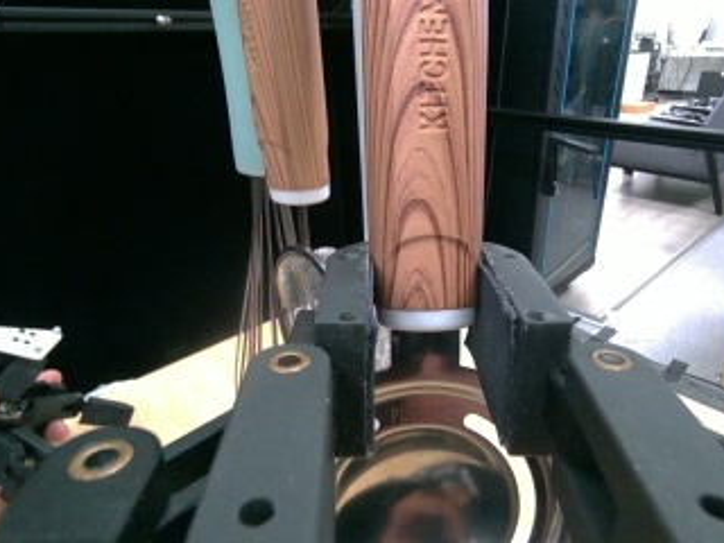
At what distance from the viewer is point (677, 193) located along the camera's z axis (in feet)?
10.144

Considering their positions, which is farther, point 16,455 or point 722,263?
point 722,263

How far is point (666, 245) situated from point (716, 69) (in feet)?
9.210

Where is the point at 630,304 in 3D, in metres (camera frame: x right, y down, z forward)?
(1.071, 0.131, 1.892)

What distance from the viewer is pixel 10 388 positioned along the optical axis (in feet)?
1.206

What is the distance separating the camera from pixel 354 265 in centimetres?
9.5

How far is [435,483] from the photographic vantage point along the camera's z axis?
8.9cm

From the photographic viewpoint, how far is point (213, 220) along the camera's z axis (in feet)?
4.179

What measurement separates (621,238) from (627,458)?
9.086 ft

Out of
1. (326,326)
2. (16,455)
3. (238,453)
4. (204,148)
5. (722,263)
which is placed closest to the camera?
(238,453)

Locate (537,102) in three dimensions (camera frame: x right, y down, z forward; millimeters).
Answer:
(510, -490, 1394)

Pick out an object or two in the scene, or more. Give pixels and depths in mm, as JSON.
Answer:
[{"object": "shiny metal bowl", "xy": [426, 485], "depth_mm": 89}]

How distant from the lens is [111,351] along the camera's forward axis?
1231 mm

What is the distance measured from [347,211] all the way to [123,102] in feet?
2.251

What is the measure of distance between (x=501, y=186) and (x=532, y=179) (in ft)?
0.331

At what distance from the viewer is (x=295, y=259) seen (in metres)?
0.170

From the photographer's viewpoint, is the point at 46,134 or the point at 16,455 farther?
the point at 46,134

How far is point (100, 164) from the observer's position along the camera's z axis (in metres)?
1.073
